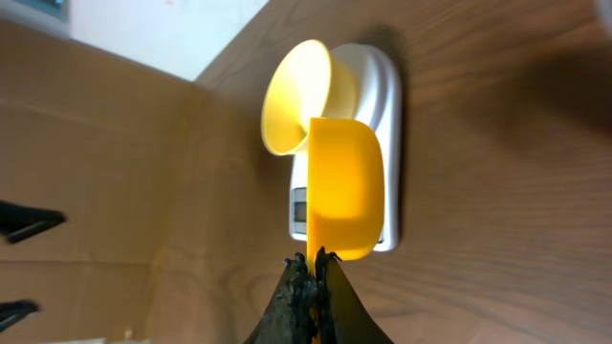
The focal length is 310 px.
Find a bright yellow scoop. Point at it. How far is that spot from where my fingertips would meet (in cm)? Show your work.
Where the fingertips would meet: at (302, 284), depth: about 9.5 cm
Bright yellow scoop: at (345, 204), depth: about 10.7 cm
Ahead = object depth - fingertip depth = 10.7 - 9.5 = 1.2 cm
Right of the fingertips: about 1.5 cm
Down from the fingertips: about -2.3 cm
Straight-line distance = sqrt(ahead^2 + right^2 + down^2) = sqrt(1.2^2 + 1.5^2 + (-2.3)^2) = 3.0 cm
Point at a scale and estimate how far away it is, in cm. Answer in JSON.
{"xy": [366, 61], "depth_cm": 30.5}
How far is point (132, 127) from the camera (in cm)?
94.1
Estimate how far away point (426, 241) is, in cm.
25.8
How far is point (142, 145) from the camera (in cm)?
95.3
